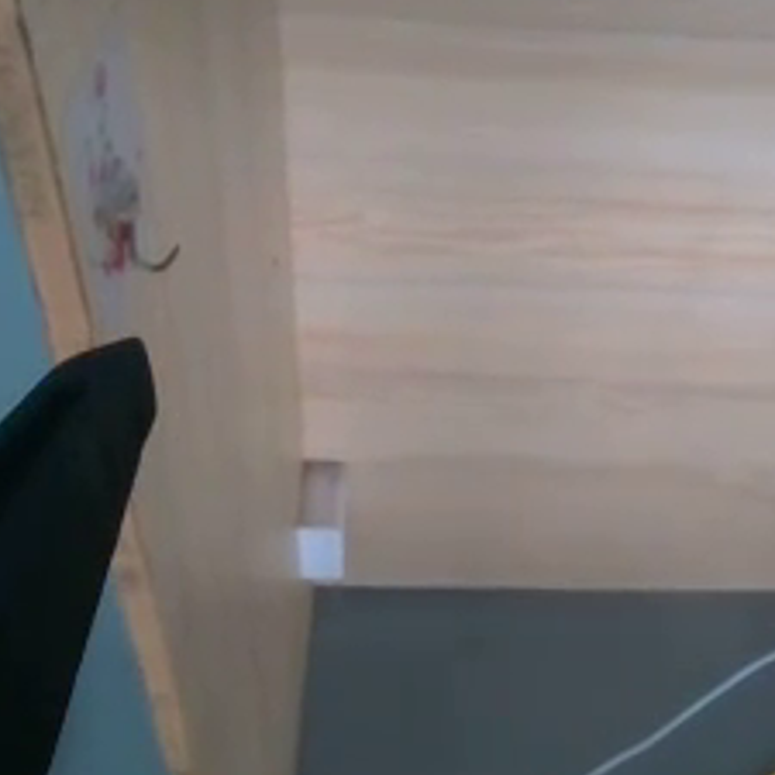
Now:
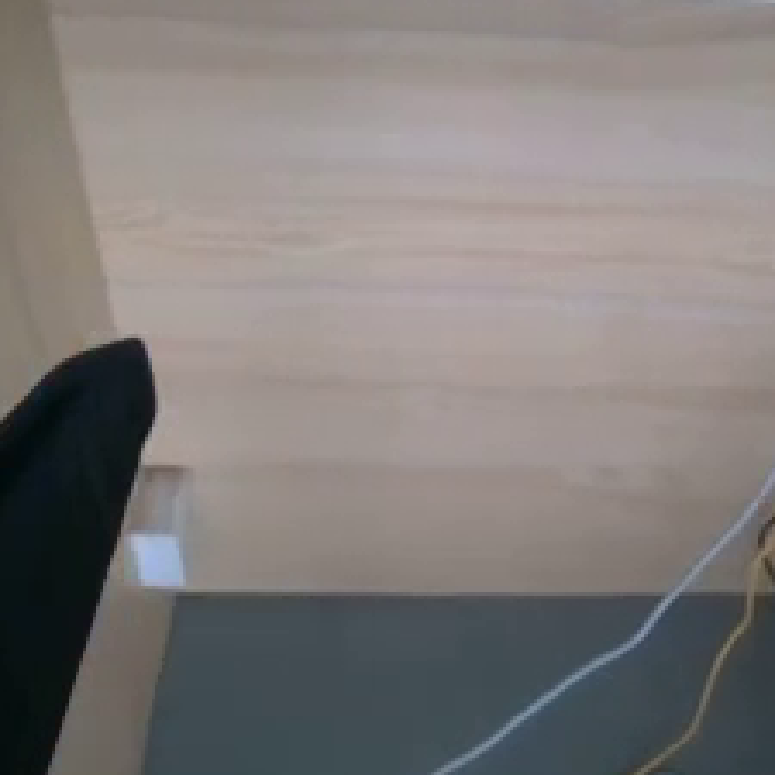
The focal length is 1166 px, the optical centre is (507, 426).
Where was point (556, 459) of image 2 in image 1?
[710, 457]
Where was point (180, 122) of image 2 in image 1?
[396, 120]
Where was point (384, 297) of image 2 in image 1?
[567, 296]
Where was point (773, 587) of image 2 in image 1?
out of view
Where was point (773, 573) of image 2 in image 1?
out of view
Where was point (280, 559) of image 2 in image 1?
[424, 554]
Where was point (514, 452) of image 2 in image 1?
[671, 450]
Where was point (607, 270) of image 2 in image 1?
out of view
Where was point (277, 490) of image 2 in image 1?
[432, 486]
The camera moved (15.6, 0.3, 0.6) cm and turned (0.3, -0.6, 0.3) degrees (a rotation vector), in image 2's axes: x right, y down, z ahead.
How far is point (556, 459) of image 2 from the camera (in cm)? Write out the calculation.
Match in image 1: (710, 457)
Lens distortion: small
With the camera's turn undone = (710, 457) rotated by (-0.3, 0.6, -0.3) degrees = (723, 462)
Disparity in x = 723 − 556 = 167 px
Pixels from centre = 723 − 507 = 216 px
Depth = (focal length × move right − pixels from centre × move ahead) ÷ disparity = (1166 × 15.6 − 216 × 0.6) ÷ 167 = (18189.6 − 129.6) ÷ 167 = 18060 ÷ 167 = 108.1 cm
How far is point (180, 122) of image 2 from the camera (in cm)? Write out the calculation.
Match in image 1: (396, 120)
Lens distortion: small
With the camera's turn undone = (396, 120) rotated by (-0.3, 0.6, -0.3) degrees = (407, 127)
Disparity in x = 407 − 180 = 227 px
Pixels from centre = 407 − 507 = -100 px
Depth = (focal length × move right − pixels from centre × move ahead) ÷ disparity = (1166 × 15.6 − (-100) × 0.6) ÷ 227 = (18189.6 − (-60)) ÷ 227 = 18249.6 ÷ 227 = 80.4 cm
